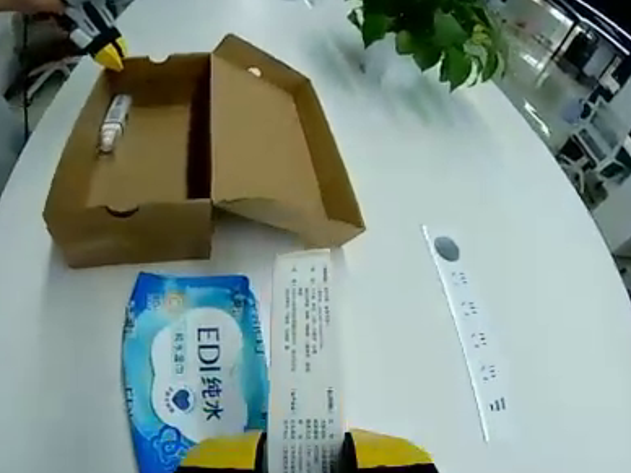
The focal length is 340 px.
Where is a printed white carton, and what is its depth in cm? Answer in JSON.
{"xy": [306, 389], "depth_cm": 11.9}
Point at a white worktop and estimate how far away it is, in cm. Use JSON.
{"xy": [467, 192], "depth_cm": 50.5}
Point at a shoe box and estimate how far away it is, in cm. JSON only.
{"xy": [191, 151], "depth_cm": 40.1}
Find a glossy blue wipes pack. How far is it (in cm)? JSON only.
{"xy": [181, 381], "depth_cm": 24.1}
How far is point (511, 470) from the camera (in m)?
0.30
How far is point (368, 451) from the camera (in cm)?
9.5
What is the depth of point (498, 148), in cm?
62.9
